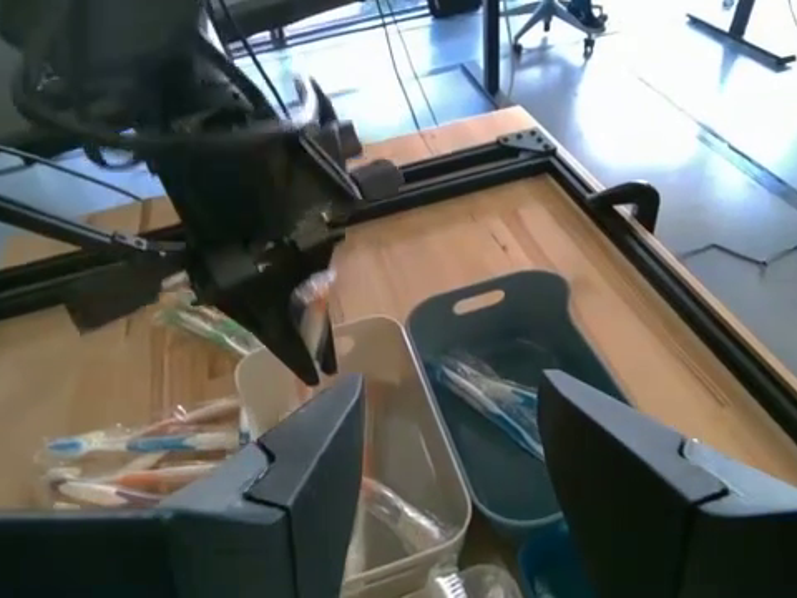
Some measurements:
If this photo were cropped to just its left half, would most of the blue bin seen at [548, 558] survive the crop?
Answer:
no
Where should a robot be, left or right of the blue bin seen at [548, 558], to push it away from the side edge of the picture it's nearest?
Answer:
right
